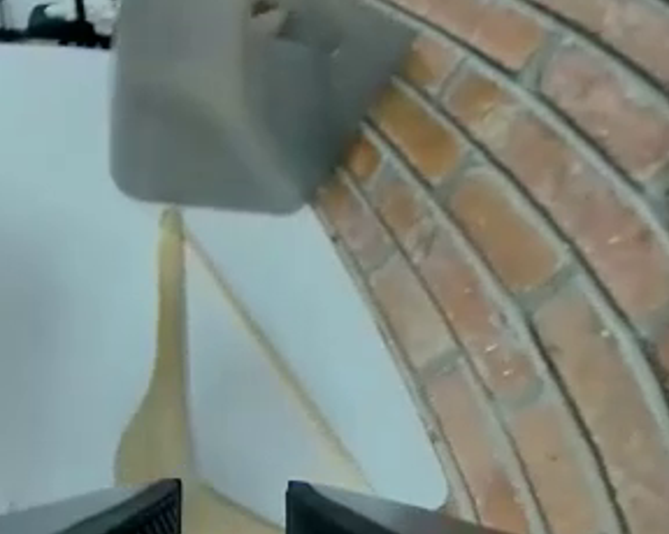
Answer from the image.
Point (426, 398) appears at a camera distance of three hundred twenty-two millimetres.
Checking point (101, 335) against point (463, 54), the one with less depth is point (101, 335).
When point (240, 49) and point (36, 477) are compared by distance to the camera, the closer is point (36, 477).
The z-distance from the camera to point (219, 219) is three hundred fifty-two millimetres.
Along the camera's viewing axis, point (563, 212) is two hundred forty-two millimetres out.
